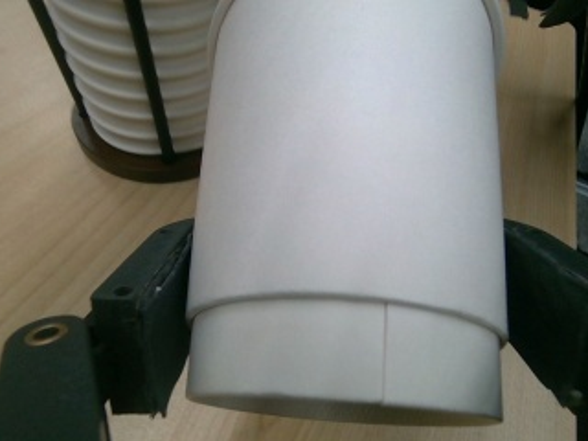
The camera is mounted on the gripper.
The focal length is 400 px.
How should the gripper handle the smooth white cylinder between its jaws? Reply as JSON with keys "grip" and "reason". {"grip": "light and even", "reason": "thin walls could crush or dent"}
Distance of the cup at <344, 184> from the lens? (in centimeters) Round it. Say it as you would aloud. Six centimetres
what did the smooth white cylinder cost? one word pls Unknown
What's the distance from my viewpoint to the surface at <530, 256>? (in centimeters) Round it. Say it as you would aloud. Seven centimetres
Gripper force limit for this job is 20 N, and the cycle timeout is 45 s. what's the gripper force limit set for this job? 20 N
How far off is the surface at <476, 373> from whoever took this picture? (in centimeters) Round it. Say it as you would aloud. Six centimetres
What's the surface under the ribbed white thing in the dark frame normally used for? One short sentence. A tabletop like that is normally used to put things on.
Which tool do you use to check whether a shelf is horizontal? A spirit level
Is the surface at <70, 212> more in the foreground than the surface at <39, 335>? No
